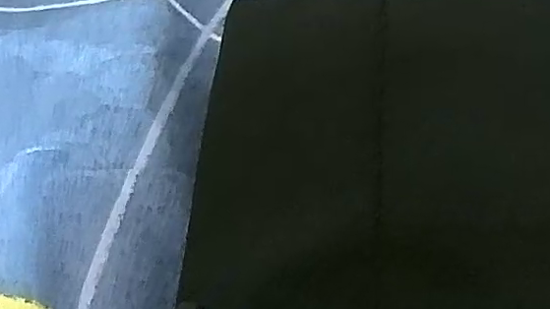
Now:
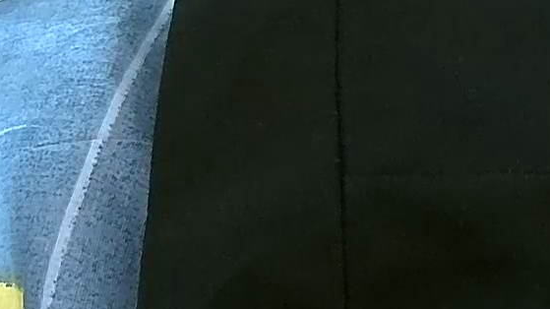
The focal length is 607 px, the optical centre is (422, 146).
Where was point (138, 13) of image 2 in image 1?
[173, 45]
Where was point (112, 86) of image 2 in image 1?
[149, 117]
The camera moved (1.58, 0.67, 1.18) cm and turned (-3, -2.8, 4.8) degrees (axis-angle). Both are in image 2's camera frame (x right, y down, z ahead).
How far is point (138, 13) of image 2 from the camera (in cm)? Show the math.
In image 1: (173, 45)
Lens distortion: too large to triangulate
Estimated depth ~ 17.8 cm
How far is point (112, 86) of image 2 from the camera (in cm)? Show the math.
In image 1: (149, 117)
Lens distortion: too large to triangulate
Estimated depth ~ 15.6 cm
